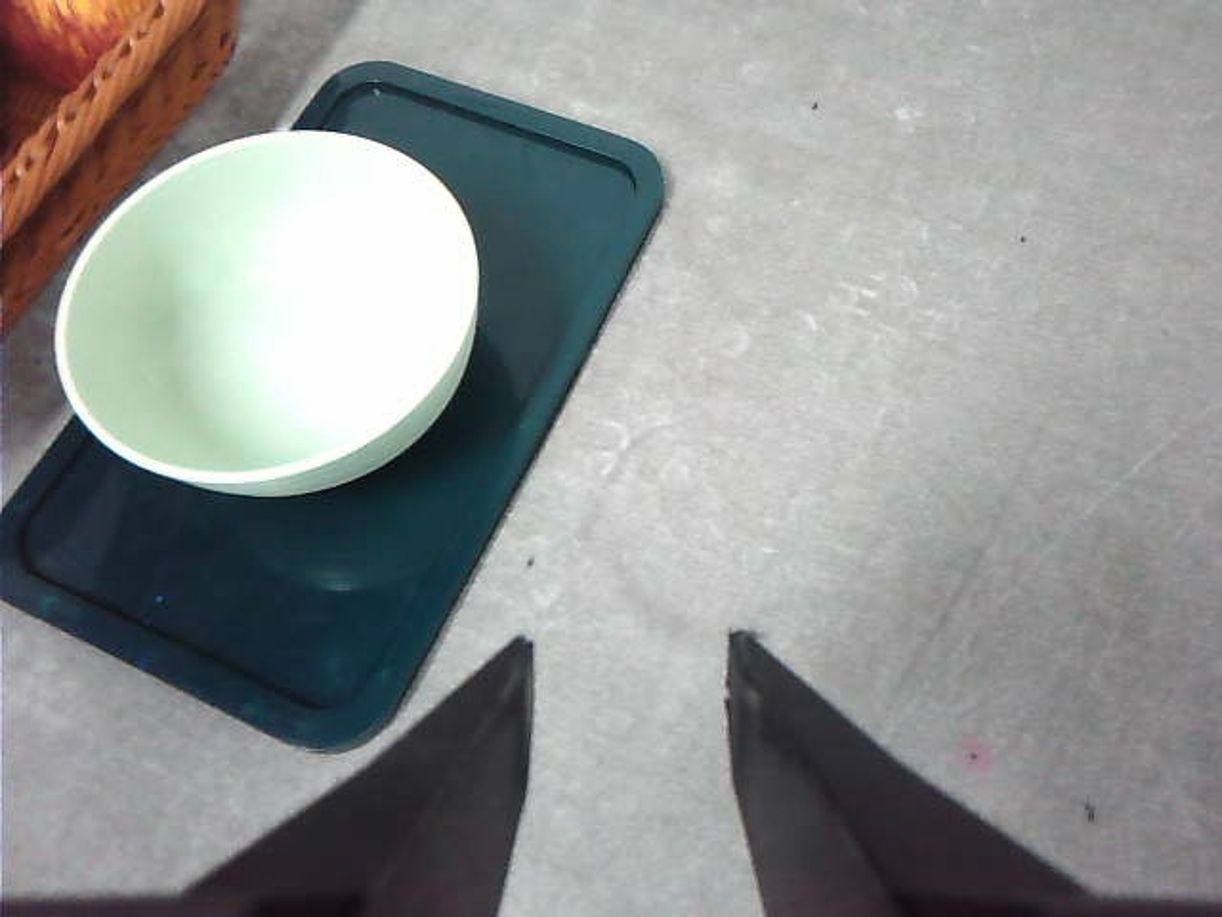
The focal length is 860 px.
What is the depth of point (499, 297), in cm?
34.7
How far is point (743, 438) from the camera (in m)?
0.323
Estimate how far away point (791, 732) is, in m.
0.094
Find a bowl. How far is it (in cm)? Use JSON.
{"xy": [268, 304], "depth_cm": 33.1}
